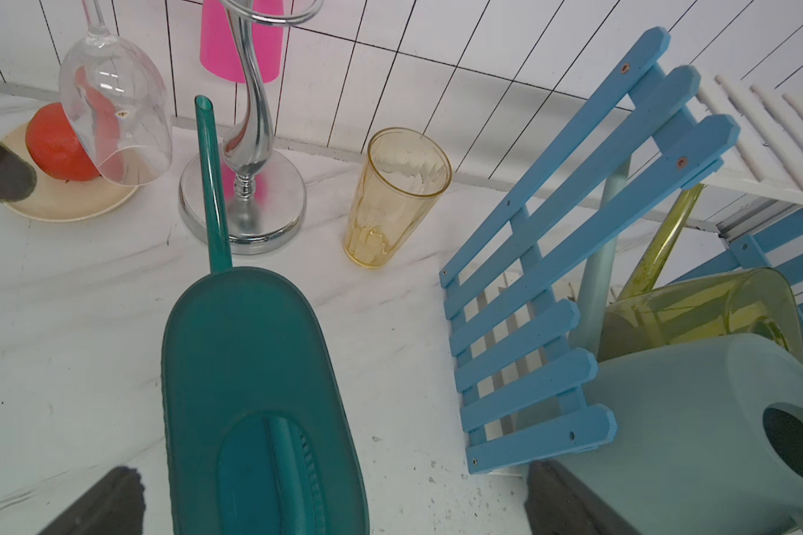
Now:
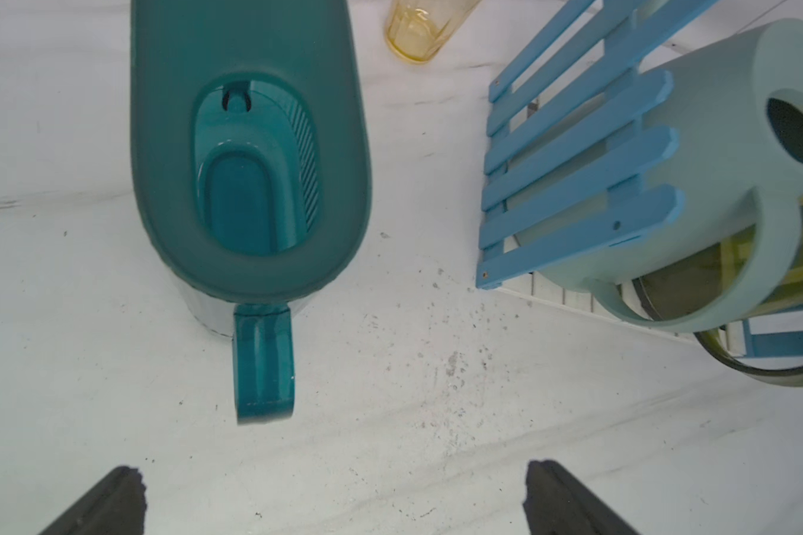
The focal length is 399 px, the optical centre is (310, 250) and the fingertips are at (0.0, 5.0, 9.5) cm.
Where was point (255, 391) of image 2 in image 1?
out of view
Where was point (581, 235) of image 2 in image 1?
[546, 438]
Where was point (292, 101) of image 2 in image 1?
[292, 425]
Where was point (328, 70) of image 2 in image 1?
[315, 393]
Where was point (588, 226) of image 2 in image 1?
[550, 430]
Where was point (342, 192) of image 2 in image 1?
[345, 516]
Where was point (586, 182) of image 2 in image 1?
[539, 387]
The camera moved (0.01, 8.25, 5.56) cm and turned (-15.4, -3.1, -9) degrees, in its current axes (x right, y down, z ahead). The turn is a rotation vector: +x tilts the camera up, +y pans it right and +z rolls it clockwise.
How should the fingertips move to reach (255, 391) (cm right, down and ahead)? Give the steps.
Match in image 1: out of view, so can't triangulate
Depth by eye: about 15.4 cm
Right of the camera: about -2.1 cm
Down from the camera: about 5.1 cm
Offset = (right, down, depth) - fingertips = (-2.1, 5.1, 15.4) - (0.0, 5.0, 9.5) = (-2.1, 0.1, 5.9) cm
Between the fingers? no
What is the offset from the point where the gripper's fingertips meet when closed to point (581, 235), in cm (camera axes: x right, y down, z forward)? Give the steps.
Match in image 1: (546, 438)
Lens distortion: small, but non-square pixels can throw off triangulation
Depth by eye: about 25.0 cm
Right of the camera = (x - centre x) * depth / focal length = (581 - 310) * 25.0 / 399 = 17.0 cm
Down from the camera = (y - centre y) * depth / focal length = (235 - 250) * 25.0 / 399 = -0.9 cm
Offset = (right, down, depth) - fingertips = (17.0, -0.9, 25.0) - (0.0, 5.0, 9.5) = (17.0, -5.9, 15.5) cm
Between the fingers? no
